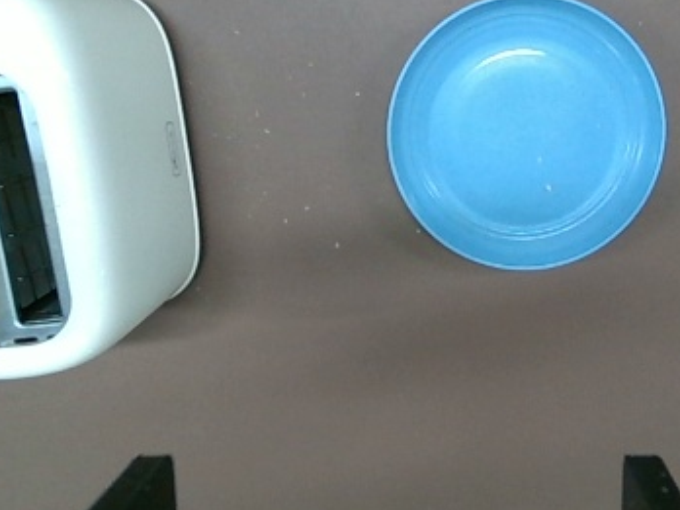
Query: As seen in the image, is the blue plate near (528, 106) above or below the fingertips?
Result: above
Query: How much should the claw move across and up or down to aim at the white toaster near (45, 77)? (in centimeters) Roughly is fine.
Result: 20 centimeters left / 10 centimeters up
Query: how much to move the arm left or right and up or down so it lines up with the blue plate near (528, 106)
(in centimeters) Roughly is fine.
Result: 7 centimeters right / 8 centimeters up
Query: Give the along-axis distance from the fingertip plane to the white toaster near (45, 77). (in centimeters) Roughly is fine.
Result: 24 centimeters
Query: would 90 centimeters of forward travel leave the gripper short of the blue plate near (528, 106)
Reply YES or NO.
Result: NO
